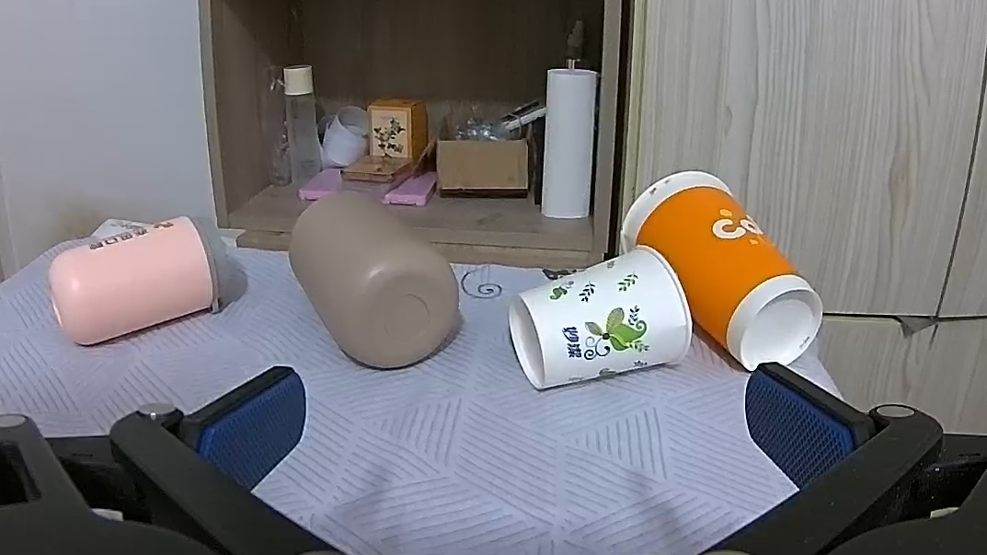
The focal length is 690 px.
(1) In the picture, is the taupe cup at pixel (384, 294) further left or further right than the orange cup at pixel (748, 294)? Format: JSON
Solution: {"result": "left"}
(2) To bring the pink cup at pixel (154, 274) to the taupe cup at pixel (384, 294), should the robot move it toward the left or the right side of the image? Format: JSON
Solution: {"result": "right"}
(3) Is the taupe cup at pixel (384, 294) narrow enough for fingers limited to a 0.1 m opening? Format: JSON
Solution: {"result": true}
